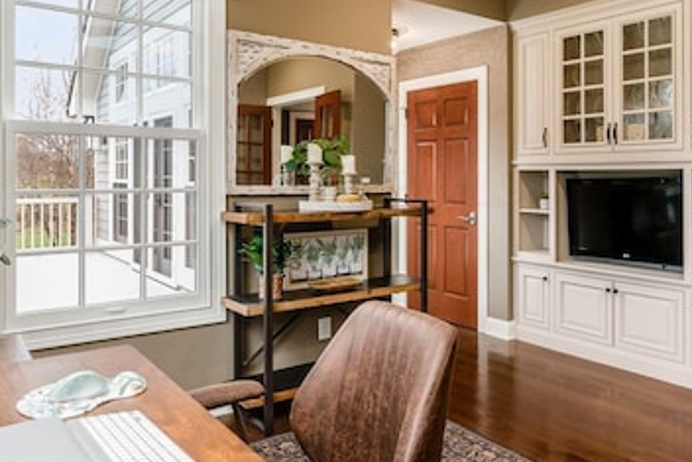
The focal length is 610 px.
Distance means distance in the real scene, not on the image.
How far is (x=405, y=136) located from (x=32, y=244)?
3.61 meters

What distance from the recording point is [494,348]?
180 inches

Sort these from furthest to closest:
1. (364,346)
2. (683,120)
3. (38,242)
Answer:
(683,120) > (38,242) > (364,346)

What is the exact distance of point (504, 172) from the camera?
4707 millimetres

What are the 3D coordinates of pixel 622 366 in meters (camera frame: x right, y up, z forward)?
(1.88, -0.91, 4.02)

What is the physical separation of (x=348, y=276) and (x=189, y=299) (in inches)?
36.7

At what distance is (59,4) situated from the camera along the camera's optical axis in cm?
289

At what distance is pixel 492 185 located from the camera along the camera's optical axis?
4.82 metres

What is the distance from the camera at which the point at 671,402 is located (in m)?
3.45

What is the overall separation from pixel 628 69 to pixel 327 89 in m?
2.05

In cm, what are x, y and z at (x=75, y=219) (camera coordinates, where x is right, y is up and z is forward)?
(-125, 6, 297)

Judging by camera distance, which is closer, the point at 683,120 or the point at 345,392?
the point at 345,392

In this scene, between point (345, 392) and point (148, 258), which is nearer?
point (345, 392)

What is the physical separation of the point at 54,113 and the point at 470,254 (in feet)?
11.1

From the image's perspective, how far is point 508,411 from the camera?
3.41 m

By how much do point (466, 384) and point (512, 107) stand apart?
2.19m

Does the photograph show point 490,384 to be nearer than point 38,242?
No

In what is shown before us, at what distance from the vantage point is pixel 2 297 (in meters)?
2.80

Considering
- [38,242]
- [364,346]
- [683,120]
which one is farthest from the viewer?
[683,120]

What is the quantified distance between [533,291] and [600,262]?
61 cm

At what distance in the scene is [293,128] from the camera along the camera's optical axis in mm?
3543

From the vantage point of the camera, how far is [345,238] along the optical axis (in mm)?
3712

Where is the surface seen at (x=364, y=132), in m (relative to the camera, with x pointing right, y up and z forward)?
(0.13, 0.62, 3.79)
